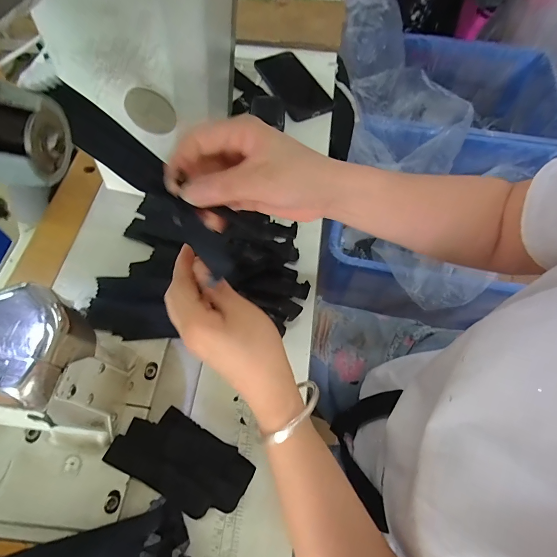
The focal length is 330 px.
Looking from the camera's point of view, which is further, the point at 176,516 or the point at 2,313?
the point at 176,516

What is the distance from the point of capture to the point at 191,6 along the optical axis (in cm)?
24.8

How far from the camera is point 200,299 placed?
0.259 metres

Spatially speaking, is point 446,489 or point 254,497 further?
point 254,497

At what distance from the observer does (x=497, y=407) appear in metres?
0.212

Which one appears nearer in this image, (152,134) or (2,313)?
(2,313)

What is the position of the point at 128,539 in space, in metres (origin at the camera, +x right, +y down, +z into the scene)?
(-0.123, 0.215, 0.269)

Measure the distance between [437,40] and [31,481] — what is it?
4.382 ft

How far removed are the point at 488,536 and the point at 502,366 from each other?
0.321ft

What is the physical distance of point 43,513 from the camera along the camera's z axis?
27.6 cm

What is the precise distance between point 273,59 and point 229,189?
18.77 inches

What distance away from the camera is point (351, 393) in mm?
515

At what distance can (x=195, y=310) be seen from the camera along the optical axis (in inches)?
10.01

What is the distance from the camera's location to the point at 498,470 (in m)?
0.193

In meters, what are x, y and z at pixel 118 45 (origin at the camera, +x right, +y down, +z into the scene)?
(-0.126, -0.184, 0.261)

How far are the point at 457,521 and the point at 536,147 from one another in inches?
34.18

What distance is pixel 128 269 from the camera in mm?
381

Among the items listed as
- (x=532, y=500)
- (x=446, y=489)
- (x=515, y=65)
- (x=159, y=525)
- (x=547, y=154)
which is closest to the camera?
(x=532, y=500)

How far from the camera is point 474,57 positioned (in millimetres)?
971

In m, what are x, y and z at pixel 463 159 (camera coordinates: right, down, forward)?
(0.441, -0.282, 0.787)

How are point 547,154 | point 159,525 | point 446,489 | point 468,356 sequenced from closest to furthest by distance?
point 446,489 < point 468,356 < point 159,525 < point 547,154

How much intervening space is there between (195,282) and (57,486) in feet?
0.713

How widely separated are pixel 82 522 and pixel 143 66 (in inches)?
15.22
